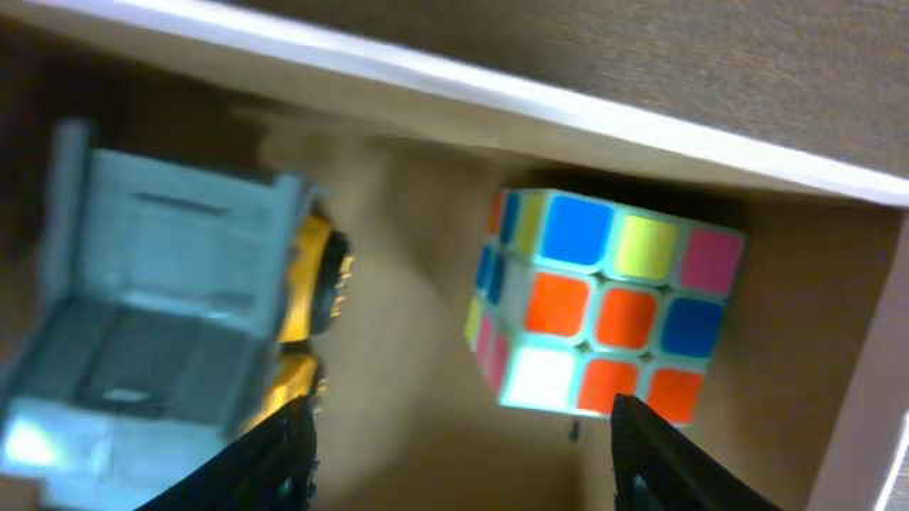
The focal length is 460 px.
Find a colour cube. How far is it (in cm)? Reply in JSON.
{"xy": [607, 274], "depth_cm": 11.6}
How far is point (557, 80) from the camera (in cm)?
16.5
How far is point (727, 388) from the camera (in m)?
0.12
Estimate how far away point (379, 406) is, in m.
0.17
